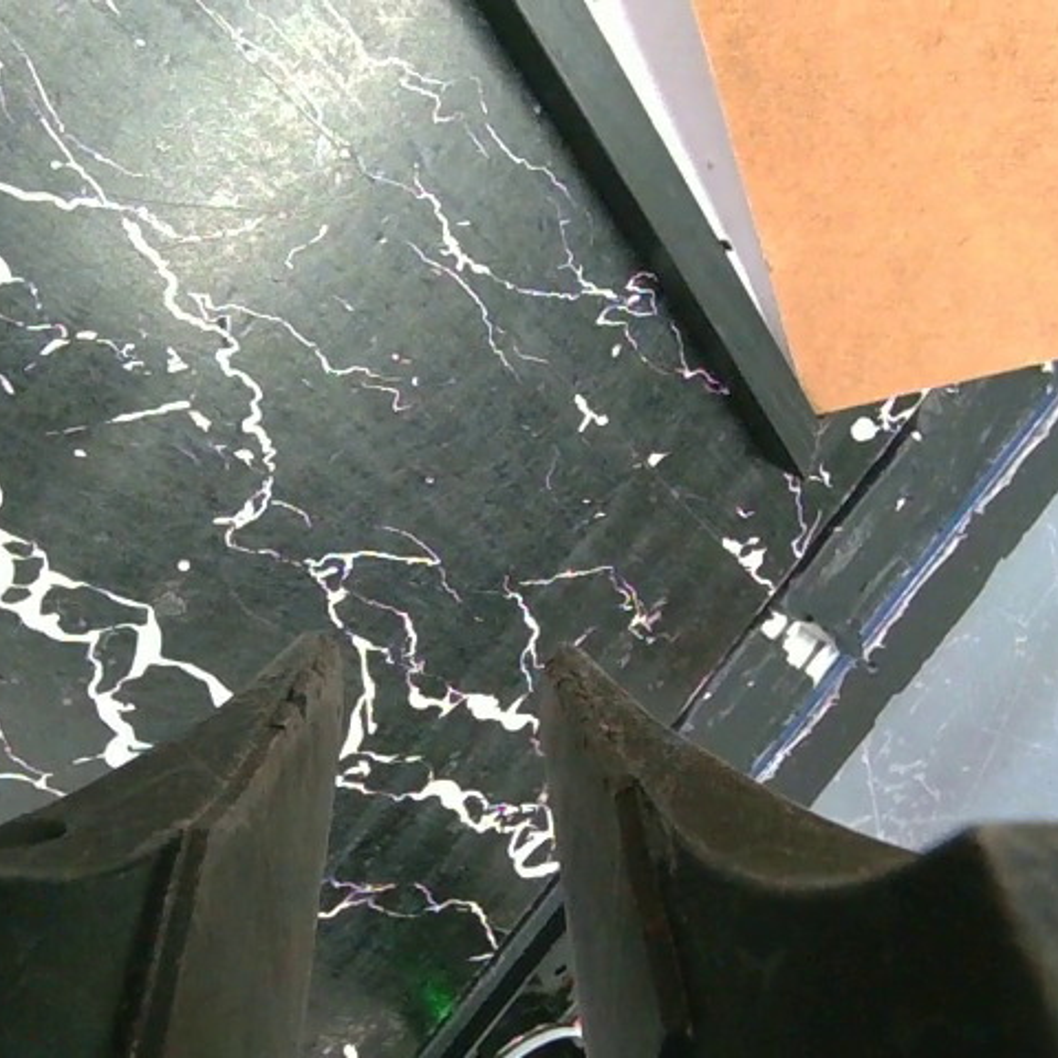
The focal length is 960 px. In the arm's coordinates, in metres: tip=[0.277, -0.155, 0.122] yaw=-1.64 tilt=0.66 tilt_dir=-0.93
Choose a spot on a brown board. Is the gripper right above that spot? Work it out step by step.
Brown board: pixel (1056, 177)
Going straight down, the gripper lands at: (223, 441)
Error right in the image: about 0.186 m
Error up in the image: about 0.058 m
Image right, in the arm's axes = (cos(yaw), sin(yaw)) = (cos(-1.64), sin(-1.64)) = (-0.069, -0.998)
Image up, in the arm's axes = (-sin(yaw), cos(yaw)) = (0.998, -0.069)
Move = error right * image right + error up * image up = 0.186 * (-0.069, -0.998) + 0.058 * (0.998, -0.069) = (0.045, -0.190) m
Target = tip + move = (0.277, -0.155) + (0.045, -0.190) = (0.322, -0.345) m
Distance to move = sqrt(0.045^2 + (-0.190)^2) = 0.195 m
Lined up (within 0.02 m)? 0.195 >= 0.02, so no
